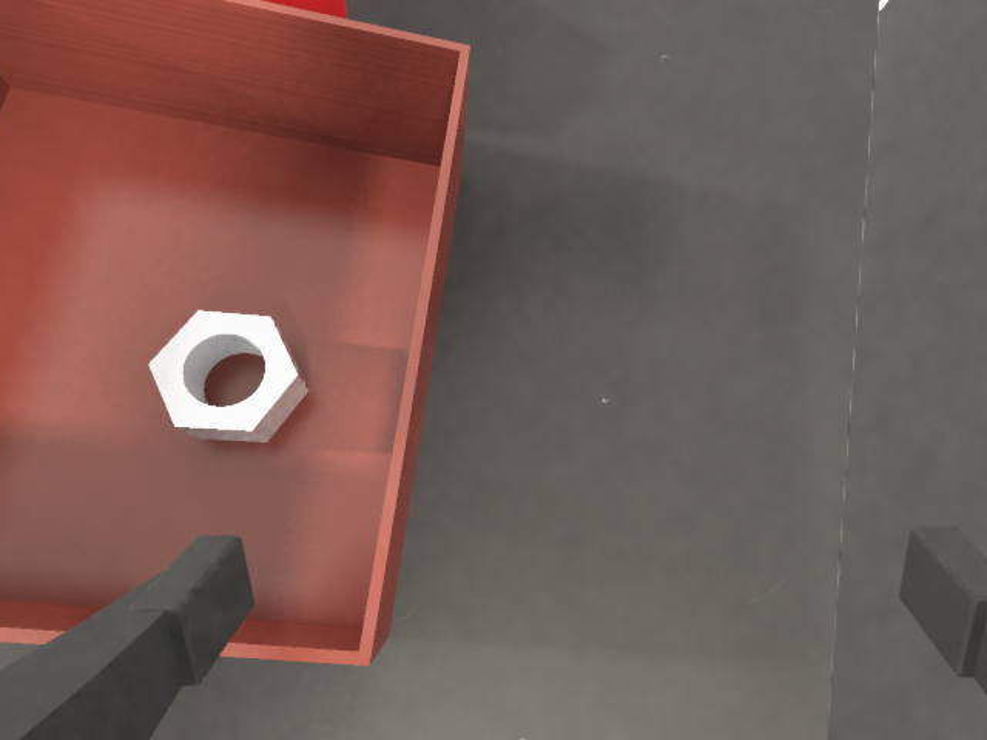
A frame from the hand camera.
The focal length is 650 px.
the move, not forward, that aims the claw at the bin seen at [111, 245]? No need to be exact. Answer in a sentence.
That's 164mm left and 31mm up.
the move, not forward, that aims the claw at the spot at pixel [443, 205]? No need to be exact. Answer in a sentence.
That's 38mm left and 48mm up.
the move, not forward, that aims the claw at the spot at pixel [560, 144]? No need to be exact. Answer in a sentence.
That's 5mm left and 65mm up.
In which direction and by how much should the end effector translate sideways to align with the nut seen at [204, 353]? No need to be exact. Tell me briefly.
122mm left or so.
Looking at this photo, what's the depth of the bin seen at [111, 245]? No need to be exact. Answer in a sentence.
It's roughly 233mm from the lens.
